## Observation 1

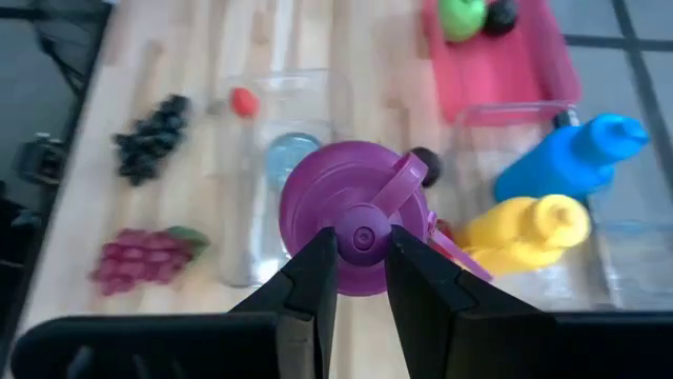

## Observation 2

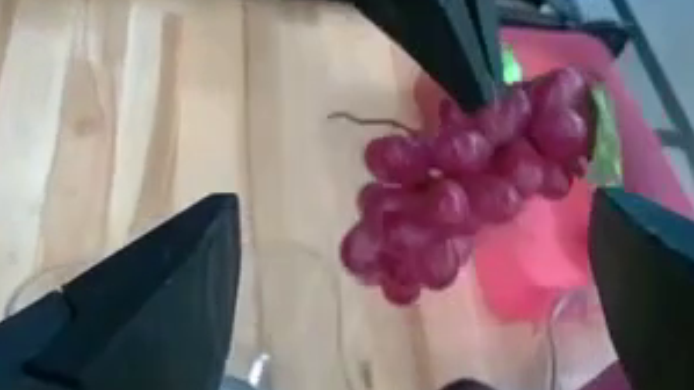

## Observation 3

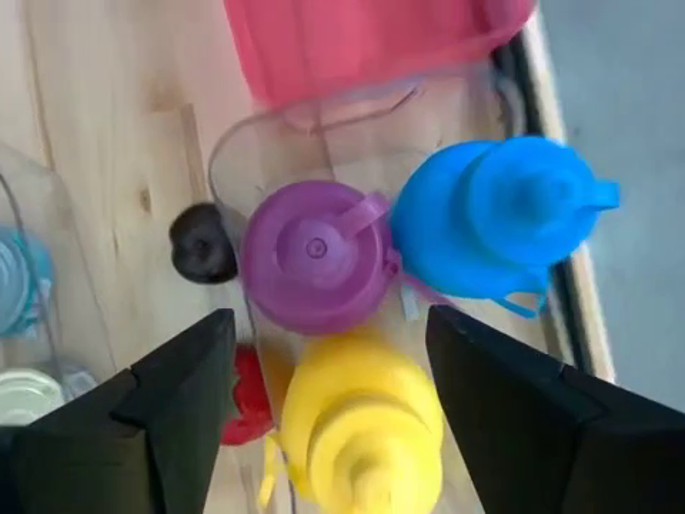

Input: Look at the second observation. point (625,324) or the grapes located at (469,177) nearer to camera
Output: point (625,324)
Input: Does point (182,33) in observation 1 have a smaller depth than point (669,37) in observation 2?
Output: Yes
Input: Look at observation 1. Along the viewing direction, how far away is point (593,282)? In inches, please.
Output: 17.9
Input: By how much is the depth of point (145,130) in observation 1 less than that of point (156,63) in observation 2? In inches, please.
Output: 6.6
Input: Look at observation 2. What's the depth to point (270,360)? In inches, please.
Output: 19.7
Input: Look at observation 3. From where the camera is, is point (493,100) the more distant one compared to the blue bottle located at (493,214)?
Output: Yes
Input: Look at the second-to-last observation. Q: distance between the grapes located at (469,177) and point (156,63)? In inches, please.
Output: 16.3
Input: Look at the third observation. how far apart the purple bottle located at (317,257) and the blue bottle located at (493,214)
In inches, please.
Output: 2.5
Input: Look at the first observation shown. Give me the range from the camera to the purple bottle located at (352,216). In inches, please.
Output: 4.1
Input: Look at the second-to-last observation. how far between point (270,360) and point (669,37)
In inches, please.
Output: 93.4
